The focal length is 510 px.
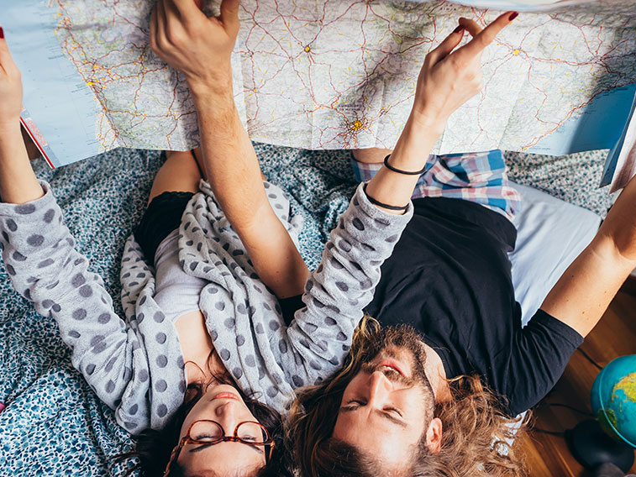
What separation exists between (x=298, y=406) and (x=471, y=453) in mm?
401

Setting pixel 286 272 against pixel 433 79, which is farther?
pixel 286 272

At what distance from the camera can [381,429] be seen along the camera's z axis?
3.21 ft

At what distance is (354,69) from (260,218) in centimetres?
38

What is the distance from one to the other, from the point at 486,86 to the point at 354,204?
1.40 feet

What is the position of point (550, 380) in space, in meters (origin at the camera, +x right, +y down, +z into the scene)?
(0.54, 0.33, 1.19)

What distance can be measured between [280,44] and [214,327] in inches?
24.8

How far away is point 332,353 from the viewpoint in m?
1.12

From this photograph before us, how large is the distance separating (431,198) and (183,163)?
811 mm

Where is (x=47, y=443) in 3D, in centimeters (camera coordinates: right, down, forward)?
(-55, 42, 106)

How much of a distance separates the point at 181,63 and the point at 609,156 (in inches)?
37.6

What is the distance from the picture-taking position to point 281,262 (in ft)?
3.88

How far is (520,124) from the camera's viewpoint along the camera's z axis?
1231 mm

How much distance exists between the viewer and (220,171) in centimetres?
105

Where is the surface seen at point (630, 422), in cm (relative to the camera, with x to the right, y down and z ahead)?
(87, 51, 142)

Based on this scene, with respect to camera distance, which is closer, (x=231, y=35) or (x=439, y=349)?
(x=231, y=35)

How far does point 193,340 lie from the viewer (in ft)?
3.91

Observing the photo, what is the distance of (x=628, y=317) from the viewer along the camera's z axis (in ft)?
6.63

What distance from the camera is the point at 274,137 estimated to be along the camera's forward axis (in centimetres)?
121

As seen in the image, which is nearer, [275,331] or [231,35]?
[231,35]

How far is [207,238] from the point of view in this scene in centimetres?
144
